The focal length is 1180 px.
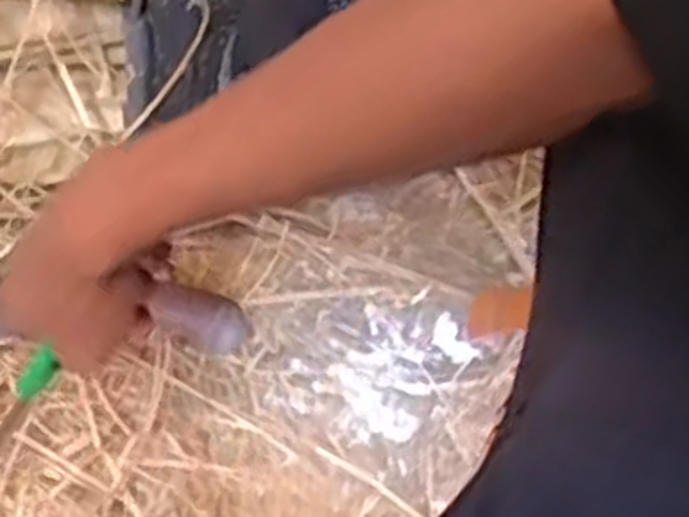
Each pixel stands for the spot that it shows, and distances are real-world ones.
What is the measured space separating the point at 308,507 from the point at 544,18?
0.475 metres

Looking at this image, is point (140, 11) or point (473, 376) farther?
point (473, 376)

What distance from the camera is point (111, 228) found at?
45.0cm

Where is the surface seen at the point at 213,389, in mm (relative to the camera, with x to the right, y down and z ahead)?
(-84, 84, 763)

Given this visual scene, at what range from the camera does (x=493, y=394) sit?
803mm

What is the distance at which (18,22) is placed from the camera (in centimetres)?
70.5

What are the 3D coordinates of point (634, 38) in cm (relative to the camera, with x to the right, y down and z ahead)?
(8.5, -6.6, 36.2)

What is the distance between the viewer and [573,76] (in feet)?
1.213

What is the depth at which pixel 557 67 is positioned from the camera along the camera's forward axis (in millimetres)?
367

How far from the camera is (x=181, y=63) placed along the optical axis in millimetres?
666

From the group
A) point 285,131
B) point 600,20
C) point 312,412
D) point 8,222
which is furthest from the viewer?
point 312,412

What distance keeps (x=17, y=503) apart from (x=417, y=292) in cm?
29.5

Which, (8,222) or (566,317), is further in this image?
(8,222)

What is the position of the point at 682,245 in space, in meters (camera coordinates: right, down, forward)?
(0.113, -0.005, 0.423)

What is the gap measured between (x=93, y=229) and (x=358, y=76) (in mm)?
134

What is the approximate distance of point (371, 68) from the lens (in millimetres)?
380

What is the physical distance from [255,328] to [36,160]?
18.1cm

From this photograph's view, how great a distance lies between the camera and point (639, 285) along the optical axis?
42.7 centimetres

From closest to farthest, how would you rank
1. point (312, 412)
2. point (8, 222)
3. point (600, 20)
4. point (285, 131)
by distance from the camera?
point (600, 20) < point (285, 131) < point (8, 222) < point (312, 412)

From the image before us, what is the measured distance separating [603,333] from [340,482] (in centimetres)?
37.2

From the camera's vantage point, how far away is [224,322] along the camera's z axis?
748mm

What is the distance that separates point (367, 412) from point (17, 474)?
0.230 metres

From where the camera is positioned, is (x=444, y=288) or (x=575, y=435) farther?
(x=444, y=288)
